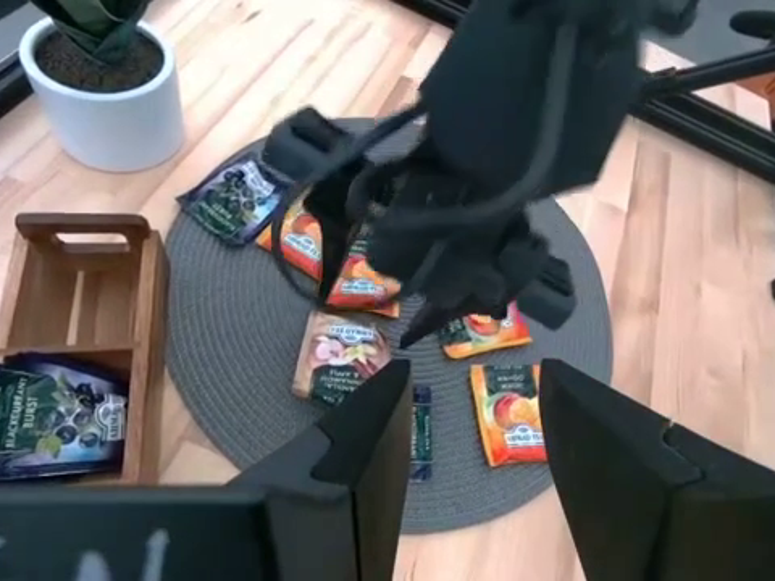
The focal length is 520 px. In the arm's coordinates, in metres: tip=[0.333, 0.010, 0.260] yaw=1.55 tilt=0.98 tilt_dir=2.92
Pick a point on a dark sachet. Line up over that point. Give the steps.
Dark sachet: pixel (423, 441)
Spot straight below the gripper: (326, 562)
Offset right in the image ≈ 0.057 m
Offset up in the image ≈ 0.078 m
Image right, in the arm's axes = (cos(yaw), sin(yaw)) = (cos(1.55), sin(1.55)) = (0.021, 1.000)
Image up, in the arm's axes = (-sin(yaw), cos(yaw)) = (-1.000, 0.021)
Move = offset right × image right + offset up × image up = 0.057 × (0.021, 1.000) + 0.078 × (-1.000, 0.021) = (-0.077, 0.059) m
Goal = tip + move = (0.333, 0.010) + (-0.077, 0.059) = (0.256, 0.069) m
Length of the move = √((-0.077)² + 0.059²) = 0.097 m
Lined up to begin with (within 0.02 m)? 0.097 ≥ 0.02, so no
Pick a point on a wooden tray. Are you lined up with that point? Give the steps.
Wooden tray: pixel (87, 288)
Spot straight below the gripper: (326, 562)
Offset right in the image ≈ -0.180 m
Offset up in the image ≈ 0.157 m
Image right, in the arm's axes = (cos(yaw), sin(yaw)) = (cos(1.55), sin(1.55)) = (0.021, 1.000)
Image up, in the arm's axes = (-sin(yaw), cos(yaw)) = (-1.000, 0.021)
Move = offset right × image right + offset up × image up = -0.180 × (0.021, 1.000) + 0.157 × (-1.000, 0.021) = (-0.161, -0.177) m
Goal = tip + move = (0.333, 0.010) + (-0.161, -0.177) = (0.172, -0.167) m
Length of the move = √((-0.161)² + (-0.177)²) = 0.239 m
Lined up (within 0.02 m)? 0.239 ≥ 0.02, so no
